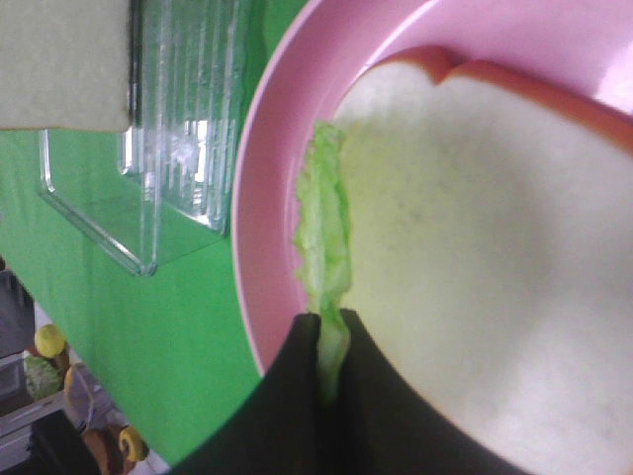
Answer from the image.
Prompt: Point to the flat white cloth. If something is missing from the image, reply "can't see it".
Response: can't see it

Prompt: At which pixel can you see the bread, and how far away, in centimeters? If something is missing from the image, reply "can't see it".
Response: (x=474, y=246), 13 cm

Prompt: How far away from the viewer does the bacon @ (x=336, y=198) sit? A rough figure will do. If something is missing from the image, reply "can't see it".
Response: can't see it

